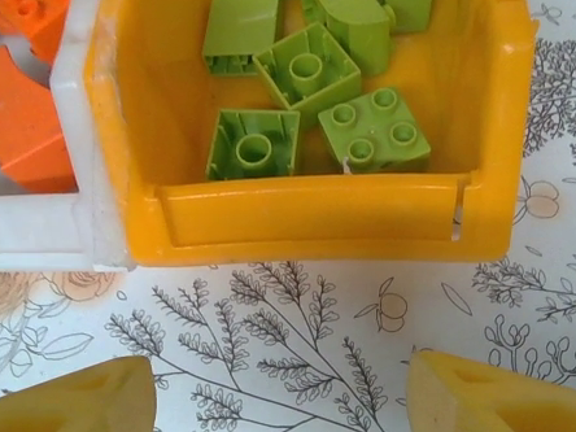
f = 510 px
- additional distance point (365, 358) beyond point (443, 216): 0.028 metres
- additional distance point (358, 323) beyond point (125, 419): 0.101 metres
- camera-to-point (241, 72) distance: 0.218 metres
